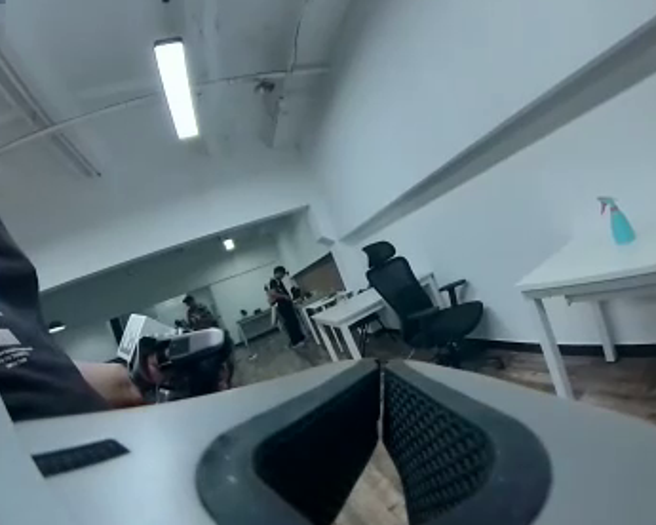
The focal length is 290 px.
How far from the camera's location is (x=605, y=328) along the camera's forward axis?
106.5 centimetres

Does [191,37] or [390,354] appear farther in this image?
[390,354]

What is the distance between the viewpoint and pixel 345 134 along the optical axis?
103.76 inches

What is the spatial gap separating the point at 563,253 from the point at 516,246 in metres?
0.496

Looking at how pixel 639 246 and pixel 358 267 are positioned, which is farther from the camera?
pixel 358 267

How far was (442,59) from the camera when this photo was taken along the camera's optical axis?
129.4cm

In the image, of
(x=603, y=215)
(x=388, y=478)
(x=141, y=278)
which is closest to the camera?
(x=603, y=215)

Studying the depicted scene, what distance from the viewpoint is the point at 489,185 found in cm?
152.3

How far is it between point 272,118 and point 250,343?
4.158 meters

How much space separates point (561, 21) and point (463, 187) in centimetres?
116.1

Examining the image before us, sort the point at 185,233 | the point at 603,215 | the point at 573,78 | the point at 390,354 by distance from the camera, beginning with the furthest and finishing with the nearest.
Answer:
the point at 185,233 > the point at 390,354 > the point at 603,215 > the point at 573,78

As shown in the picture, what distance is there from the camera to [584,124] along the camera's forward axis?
34.42 inches

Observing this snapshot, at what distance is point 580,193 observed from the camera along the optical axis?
1027mm

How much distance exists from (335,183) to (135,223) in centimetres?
254.3

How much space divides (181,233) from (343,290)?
2.521 meters

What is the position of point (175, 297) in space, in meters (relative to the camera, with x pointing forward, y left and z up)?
(5.503, 2.977, -0.729)

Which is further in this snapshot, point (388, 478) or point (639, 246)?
point (388, 478)

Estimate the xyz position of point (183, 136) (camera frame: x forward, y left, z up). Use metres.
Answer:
(2.455, 1.390, 1.134)

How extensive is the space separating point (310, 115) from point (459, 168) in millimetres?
2218

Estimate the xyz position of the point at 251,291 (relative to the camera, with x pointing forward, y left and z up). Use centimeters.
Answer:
(579.6, 151.6, -59.7)

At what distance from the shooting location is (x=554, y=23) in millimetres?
689

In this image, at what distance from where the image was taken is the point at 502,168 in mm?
1387

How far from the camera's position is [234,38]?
6.726 ft
